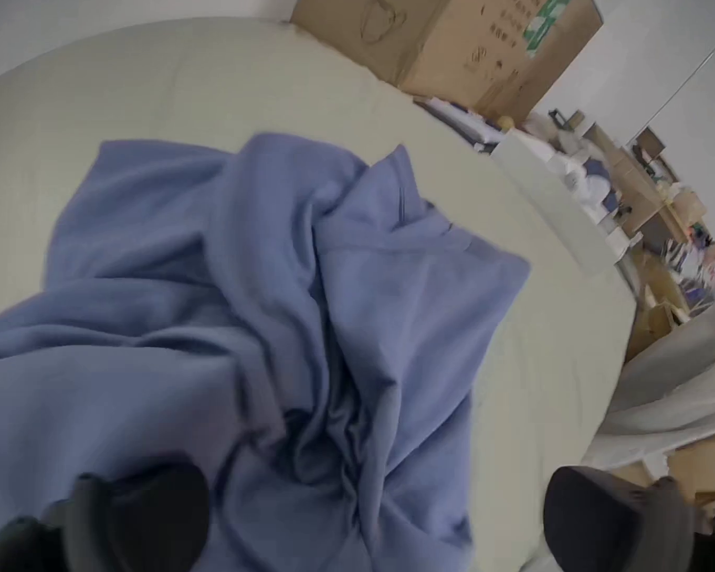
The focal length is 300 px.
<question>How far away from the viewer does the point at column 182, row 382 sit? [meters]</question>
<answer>The point at column 182, row 382 sits about 0.092 m away.</answer>
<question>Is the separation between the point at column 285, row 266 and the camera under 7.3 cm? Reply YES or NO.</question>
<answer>NO</answer>
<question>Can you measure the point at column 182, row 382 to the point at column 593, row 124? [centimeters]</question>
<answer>Somewhere around 171.4 cm.</answer>
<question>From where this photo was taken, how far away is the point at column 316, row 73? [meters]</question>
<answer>0.403 m.</answer>
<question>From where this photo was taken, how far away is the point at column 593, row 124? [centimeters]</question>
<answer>Roughly 100.6 cm.</answer>
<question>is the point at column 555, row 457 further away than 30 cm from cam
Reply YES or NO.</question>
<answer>NO</answer>
